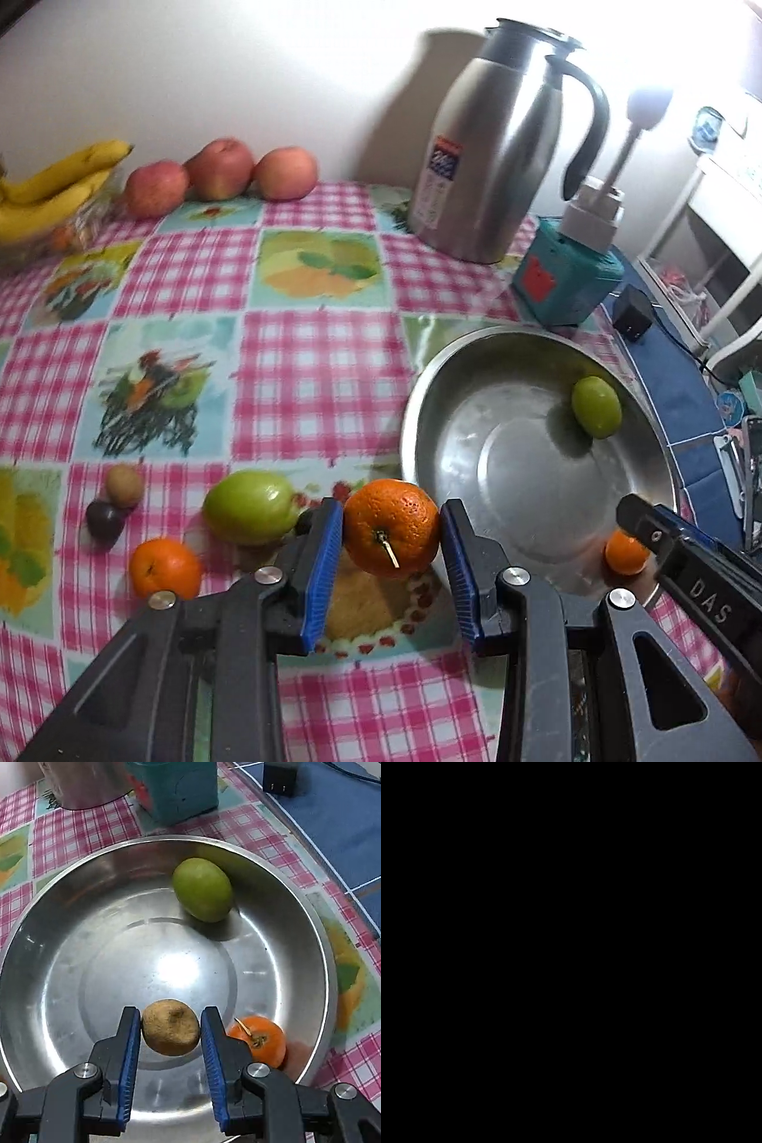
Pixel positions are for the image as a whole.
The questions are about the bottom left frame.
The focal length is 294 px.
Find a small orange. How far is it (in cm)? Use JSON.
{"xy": [257, 1040], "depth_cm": 14.3}
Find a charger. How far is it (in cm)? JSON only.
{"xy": [281, 772], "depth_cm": 25.4}
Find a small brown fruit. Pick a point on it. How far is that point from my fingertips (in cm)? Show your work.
Where the fingertips would meet: at (169, 1021), depth ≈ 12.9 cm
Small brown fruit: at (171, 1026), depth ≈ 11.2 cm
Ahead = object depth - fingertip depth = 11.2 - 12.9 = -1.7 cm
Right of the fingertips ≈ 0.1 cm
Down from the fingertips ≈ -0.3 cm
Total distance = √(ahead² + right² + down²) = √((-1.7)² + 0.1² + (-0.3)²) = 1.7 cm
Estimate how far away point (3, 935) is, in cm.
25.0
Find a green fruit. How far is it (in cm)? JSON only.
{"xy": [203, 896], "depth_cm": 19.6}
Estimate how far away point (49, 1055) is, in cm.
18.4
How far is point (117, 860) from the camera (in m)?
0.232
